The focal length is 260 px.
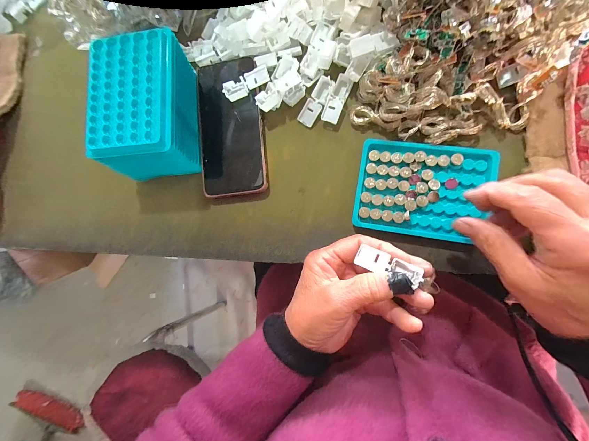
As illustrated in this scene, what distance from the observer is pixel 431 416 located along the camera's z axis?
0.21 m

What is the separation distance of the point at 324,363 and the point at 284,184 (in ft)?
0.64

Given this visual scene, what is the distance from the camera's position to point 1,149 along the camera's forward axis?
38.0 centimetres

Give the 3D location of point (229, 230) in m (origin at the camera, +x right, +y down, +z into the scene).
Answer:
(-0.079, 0.012, 0.310)

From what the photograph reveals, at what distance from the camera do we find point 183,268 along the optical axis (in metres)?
1.07

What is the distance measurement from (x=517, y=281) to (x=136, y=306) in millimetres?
1261

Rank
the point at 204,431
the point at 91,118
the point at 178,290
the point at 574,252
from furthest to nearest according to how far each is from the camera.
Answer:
the point at 178,290, the point at 91,118, the point at 204,431, the point at 574,252

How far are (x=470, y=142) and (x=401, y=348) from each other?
0.769 ft

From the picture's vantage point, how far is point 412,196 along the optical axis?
0.866 feet

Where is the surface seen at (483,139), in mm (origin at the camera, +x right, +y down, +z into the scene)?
(198, -85, 270)

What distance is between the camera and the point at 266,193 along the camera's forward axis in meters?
0.30

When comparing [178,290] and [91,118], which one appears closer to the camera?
[91,118]

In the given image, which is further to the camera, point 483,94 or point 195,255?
point 195,255

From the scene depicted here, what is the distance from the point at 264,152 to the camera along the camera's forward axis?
0.30 m

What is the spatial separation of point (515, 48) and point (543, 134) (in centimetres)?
8.6

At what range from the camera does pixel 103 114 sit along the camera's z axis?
0.26 metres

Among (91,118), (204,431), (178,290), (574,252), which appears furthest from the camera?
(178,290)

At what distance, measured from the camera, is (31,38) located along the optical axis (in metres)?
0.39

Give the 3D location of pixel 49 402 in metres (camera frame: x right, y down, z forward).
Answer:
(-1.063, 0.791, 1.116)

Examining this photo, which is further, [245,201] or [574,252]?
[245,201]

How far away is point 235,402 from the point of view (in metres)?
0.23

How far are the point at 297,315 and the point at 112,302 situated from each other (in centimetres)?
117.1

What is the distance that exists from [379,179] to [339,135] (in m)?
0.07
